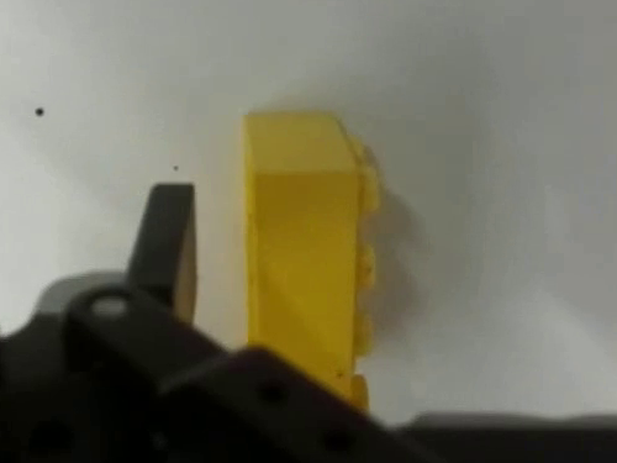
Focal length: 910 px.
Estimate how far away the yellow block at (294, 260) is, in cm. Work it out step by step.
True size ~ 2.5 cm
Opposite edges: (246, 260), (374, 260)
Size in the image = 374 - 246 = 128 px
Distance = focal length * true size / size in the image = 910 * 2.5 / 128 = 17.8 cm
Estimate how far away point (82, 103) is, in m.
0.185
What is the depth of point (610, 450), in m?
0.092
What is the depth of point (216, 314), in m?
0.207
